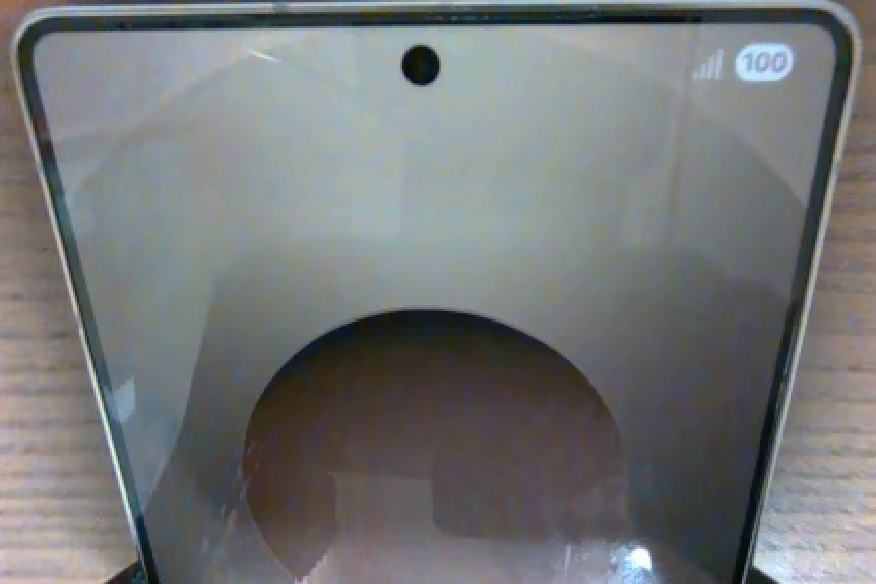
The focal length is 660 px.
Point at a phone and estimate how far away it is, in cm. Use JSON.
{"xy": [442, 220], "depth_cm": 6.8}
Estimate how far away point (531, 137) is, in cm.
6.4
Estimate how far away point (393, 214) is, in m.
0.068
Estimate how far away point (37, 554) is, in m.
0.097
